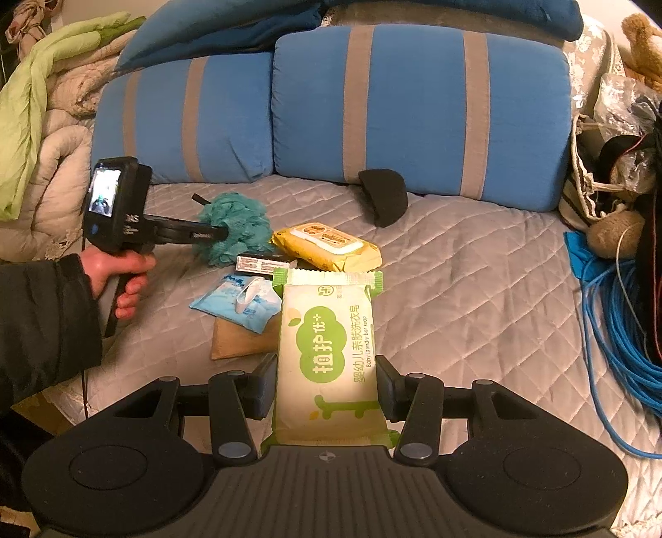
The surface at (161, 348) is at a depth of 34.8 centimeters.
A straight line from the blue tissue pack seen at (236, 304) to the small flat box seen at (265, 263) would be 6.7 centimeters long.
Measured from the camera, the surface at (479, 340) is 31.3 centimeters away.
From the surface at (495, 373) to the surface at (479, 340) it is 4.4 centimeters.
